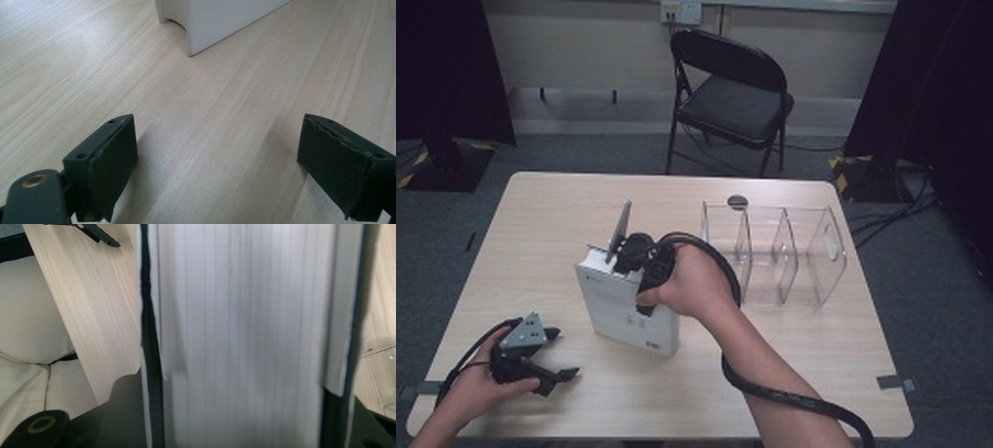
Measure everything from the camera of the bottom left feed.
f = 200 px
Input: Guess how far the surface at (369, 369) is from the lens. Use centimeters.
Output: ~25.1 centimeters
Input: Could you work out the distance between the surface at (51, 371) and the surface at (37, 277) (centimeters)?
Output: ~16.7 centimeters
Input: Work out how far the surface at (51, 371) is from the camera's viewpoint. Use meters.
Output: ~0.369 meters
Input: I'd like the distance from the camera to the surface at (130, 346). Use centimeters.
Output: ~25.1 centimeters
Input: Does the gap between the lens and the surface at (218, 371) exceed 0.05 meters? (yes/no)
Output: yes
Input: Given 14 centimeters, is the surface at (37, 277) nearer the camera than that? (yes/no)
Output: no
